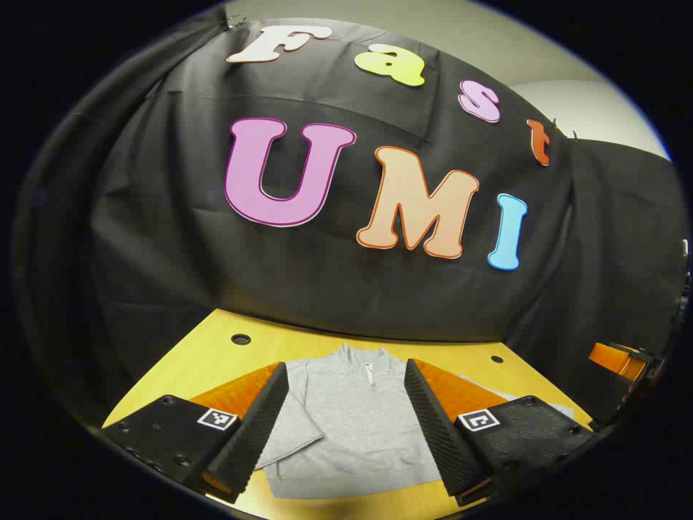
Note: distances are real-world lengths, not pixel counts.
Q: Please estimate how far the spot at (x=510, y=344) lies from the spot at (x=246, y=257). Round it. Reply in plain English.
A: About 101 cm, straight-line.
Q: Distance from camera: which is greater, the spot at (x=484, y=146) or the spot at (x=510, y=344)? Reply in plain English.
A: The spot at (x=510, y=344) is more distant.
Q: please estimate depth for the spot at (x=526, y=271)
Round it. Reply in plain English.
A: Around 65 cm.
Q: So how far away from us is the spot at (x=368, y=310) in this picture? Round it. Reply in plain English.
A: Depth: 63 cm.
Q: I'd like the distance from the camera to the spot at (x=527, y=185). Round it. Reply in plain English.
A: I'd say 62 cm.
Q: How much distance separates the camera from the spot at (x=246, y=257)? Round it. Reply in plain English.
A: Estimated at 57 cm.
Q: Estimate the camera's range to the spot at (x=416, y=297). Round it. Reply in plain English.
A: About 64 cm.
